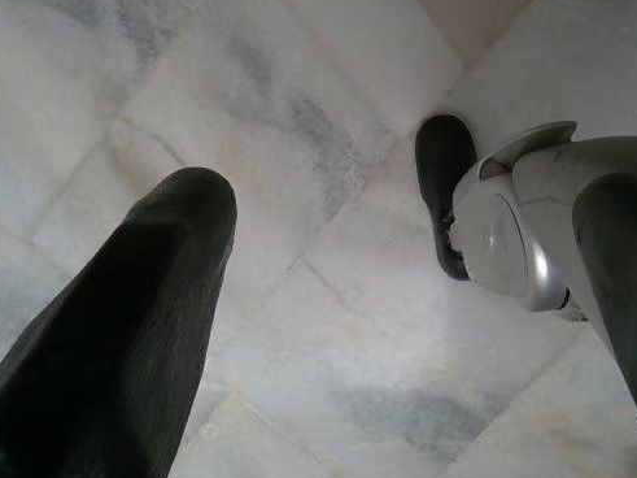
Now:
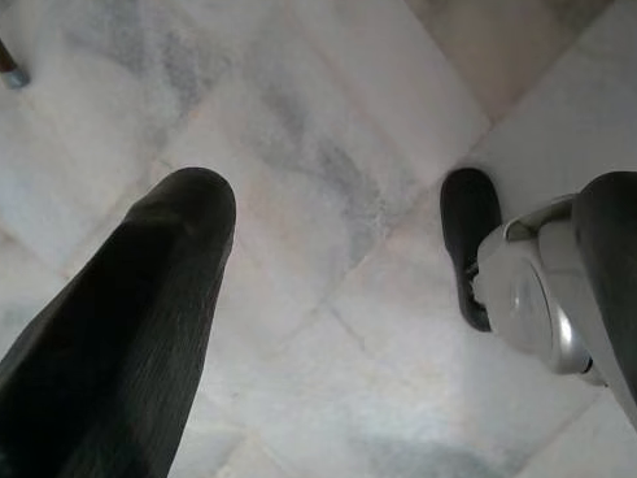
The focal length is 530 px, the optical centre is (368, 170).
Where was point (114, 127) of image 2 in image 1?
[69, 85]
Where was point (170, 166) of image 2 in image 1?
[132, 126]
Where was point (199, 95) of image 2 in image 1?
[158, 47]
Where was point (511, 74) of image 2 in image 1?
[486, 15]
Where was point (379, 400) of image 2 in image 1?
[359, 352]
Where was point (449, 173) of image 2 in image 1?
[424, 121]
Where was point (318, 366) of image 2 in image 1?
[297, 322]
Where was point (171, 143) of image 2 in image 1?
[132, 99]
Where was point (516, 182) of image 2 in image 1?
[493, 128]
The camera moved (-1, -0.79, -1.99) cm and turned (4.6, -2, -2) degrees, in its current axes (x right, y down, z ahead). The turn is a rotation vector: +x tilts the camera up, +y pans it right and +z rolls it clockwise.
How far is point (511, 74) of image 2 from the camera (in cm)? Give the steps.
Same point in image 1: (486, 15)
Lens distortion: small
Without the rotation = (486, 15) rotated by (-4.6, 2, 2) degrees = (508, 64)
Parallax in y = 64 − 74 = -10 px
Pixels from centre = 64 − 170 = -106 px
Depth = (focal length × move down − pixels from centre × move ahead) ÷ parallax = (530 × (-0.79) − (-106) × (-1.99)) ÷ (-10) = (-418.7 − 210.94) ÷ (-10) = -629.64 ÷ (-10) = 63.0 cm
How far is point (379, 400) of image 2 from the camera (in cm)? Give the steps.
Same point in image 1: (359, 352)
Lens distortion: small
Without the rotation = (359, 352) rotated by (-4.6, 2, 2) degrees = (370, 401)
Parallax in x = 370 − 379 = -9 px, too small to triangulate
Estimated depth ≈ 64.2 cm
